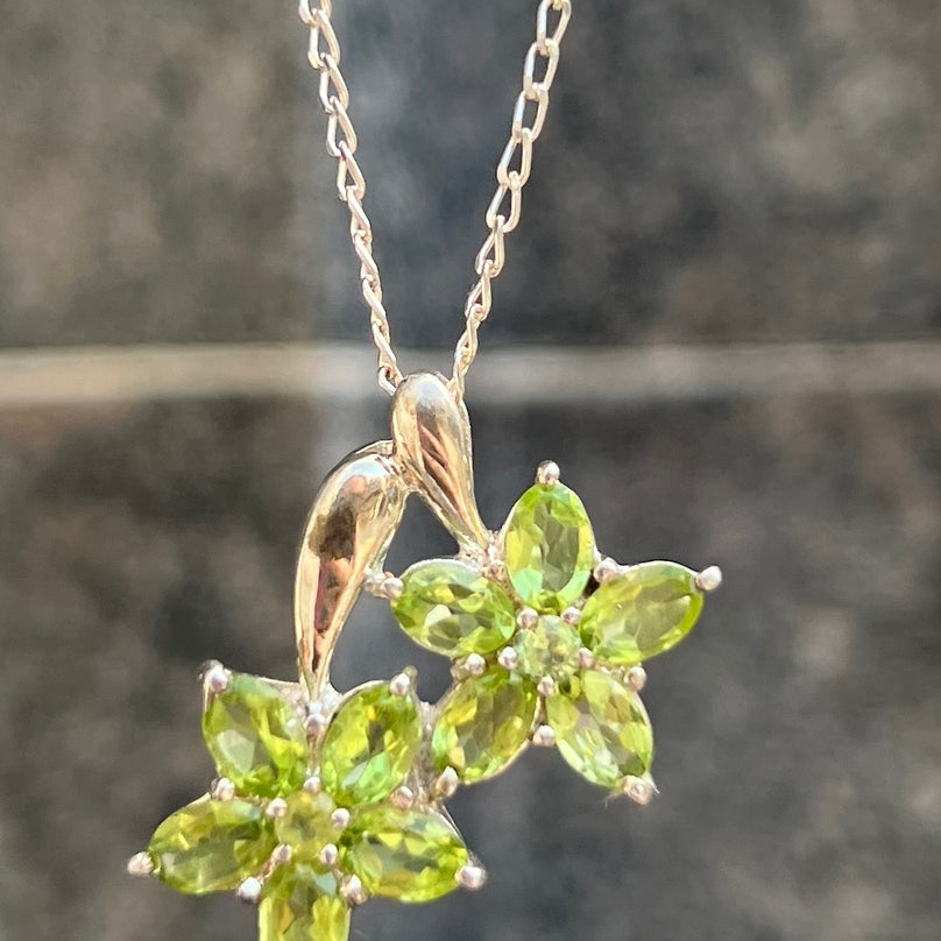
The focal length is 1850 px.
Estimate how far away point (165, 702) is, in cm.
9.4
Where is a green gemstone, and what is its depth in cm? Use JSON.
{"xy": [641, 611], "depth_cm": 7.2}
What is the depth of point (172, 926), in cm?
9.5
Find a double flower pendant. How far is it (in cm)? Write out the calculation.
Pixel: (396, 747)
Endpoints: (245, 898), (578, 500)
Size in pixels = √((578 - 245)² + (898 - 500)²) = 519 px
Real size ≈ 2.0 cm
Distance = focal length · real size / size in pixels = 1850 · 2.0 / 519 = 7.1 cm
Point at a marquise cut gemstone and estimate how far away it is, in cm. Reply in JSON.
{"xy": [302, 925], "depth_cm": 7.2}
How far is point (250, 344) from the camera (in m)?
0.091
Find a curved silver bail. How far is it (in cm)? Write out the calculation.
Pixel: (342, 553)
Endpoints: (305, 691), (380, 443)
Size in pixels = √((380 - 305)² + (691 - 443)²) = 259 px
Real size ≈ 1.0 cm
Distance = focal length · real size / size in pixels = 1850 · 1.0 / 259 = 7.1 cm
